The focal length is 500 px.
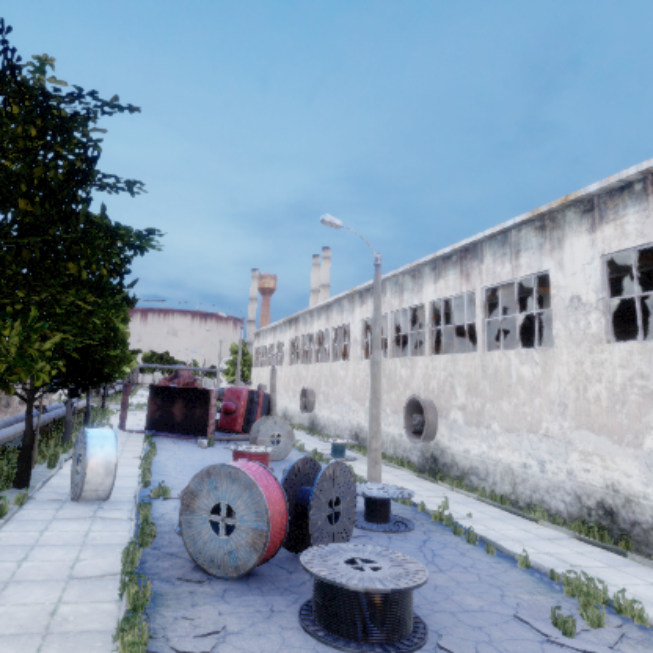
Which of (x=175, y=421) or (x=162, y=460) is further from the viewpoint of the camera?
(x=175, y=421)

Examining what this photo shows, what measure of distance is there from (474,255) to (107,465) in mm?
16091

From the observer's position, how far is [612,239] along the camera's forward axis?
15.4 m

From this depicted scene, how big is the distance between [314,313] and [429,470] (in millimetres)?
20563

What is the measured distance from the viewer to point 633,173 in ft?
46.9

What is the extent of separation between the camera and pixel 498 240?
2028 centimetres

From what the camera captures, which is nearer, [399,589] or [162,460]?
[399,589]

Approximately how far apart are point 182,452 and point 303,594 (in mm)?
17202

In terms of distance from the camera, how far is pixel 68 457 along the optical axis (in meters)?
20.9

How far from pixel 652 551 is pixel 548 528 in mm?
2623

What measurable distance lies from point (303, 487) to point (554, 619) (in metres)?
5.24

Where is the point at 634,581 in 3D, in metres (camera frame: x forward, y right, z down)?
(12.31, 6.56, 5.41)

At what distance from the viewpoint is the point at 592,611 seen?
32.2 feet

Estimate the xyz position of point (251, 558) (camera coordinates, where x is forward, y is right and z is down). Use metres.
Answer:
(9.86, -1.47, 4.30)

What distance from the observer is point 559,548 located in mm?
14352

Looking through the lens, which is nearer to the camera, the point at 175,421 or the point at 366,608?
the point at 366,608

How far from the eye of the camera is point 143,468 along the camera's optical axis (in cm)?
1938

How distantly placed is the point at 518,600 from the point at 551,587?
128 cm

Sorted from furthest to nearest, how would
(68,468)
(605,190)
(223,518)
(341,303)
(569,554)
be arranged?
(341,303)
(68,468)
(605,190)
(569,554)
(223,518)

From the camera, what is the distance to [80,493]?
13933 mm

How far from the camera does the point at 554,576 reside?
11809 mm

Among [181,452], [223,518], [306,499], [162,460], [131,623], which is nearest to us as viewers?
[131,623]

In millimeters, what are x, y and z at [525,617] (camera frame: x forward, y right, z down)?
(9648, 3328, 4932)
